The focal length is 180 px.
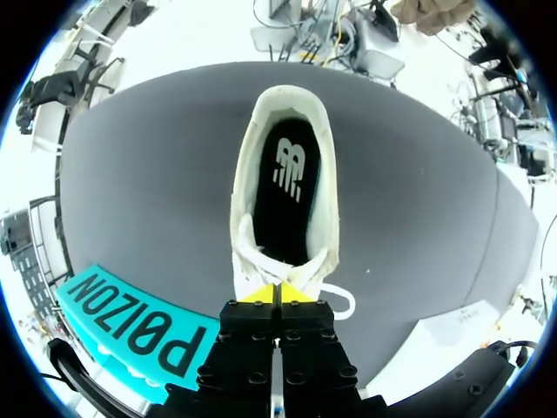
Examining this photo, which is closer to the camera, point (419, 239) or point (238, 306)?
point (238, 306)

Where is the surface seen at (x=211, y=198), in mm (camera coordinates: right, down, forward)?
(-86, -20, 224)

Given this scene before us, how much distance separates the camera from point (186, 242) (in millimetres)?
237

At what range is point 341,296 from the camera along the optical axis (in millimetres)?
242

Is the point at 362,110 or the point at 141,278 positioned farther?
the point at 141,278

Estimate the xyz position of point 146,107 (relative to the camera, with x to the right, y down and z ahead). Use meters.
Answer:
(-0.215, -0.172, 0.203)

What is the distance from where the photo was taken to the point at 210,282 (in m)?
0.247

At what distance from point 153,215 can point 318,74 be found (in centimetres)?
31.0

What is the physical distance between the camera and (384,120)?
194mm

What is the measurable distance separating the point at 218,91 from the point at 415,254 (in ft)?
1.228

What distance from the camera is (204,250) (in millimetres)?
238

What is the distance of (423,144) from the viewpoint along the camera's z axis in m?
0.195

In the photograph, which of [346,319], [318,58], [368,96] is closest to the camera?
[368,96]

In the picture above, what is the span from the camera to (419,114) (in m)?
0.186

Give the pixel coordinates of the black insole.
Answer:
(287, 186)

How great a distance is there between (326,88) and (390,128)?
3.93 inches

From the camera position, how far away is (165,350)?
16.6cm

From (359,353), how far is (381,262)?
0.222 metres
